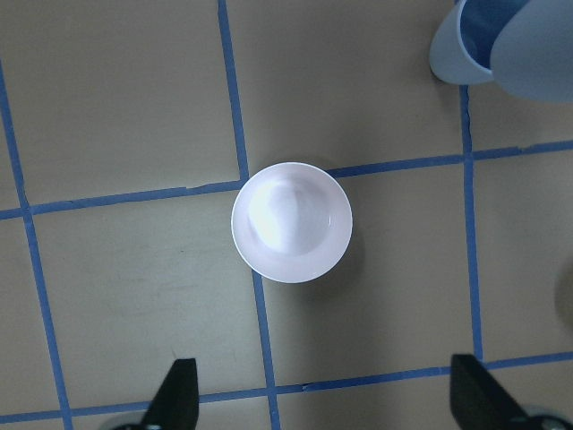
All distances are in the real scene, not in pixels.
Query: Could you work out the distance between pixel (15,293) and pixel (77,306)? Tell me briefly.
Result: Roughly 7.0 centimetres in a straight line.
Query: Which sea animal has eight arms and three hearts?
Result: The octopus has eight arms and three hearts.
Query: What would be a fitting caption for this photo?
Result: A small pale dish sits on a surface crossed by blue lines, with a robot gripper at the bottom edge.
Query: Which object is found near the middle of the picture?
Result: It is a small, round, pale dish.
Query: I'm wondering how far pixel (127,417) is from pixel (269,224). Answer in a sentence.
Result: They're about 28.2 centimetres apart.
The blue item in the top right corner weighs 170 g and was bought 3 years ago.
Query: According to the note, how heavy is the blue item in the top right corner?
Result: The blue item weighs 170 g.
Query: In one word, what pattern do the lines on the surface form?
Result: Grid
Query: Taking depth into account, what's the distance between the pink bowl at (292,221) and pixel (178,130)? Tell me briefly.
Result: Best guess: 15.5 centimetres.
